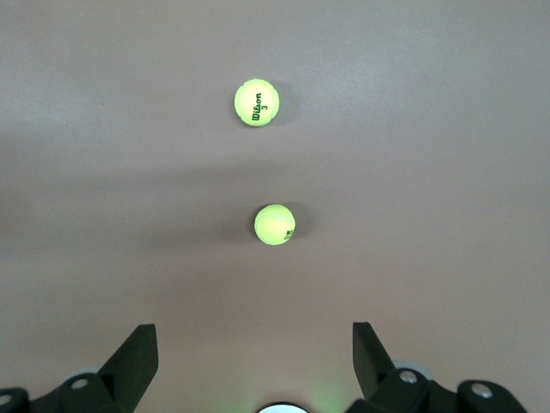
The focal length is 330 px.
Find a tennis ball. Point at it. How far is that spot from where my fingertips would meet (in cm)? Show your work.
Where the fingertips would meet: at (255, 329), depth ≈ 16.4 cm
Tennis ball: at (256, 98), depth ≈ 48.6 cm
Forward = object depth − fingertip depth = 48.6 − 16.4 = 32.2 cm
Right of the fingertips ≈ -1.9 cm
Down from the fingertips ≈ -21.9 cm
Straight-line distance = √(forward² + right² + down²) = √(32.2² + (-1.9)² + (-21.9)²) = 39.0 cm
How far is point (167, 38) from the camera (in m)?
0.521
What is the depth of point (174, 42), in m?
0.522
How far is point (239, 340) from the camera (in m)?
0.658
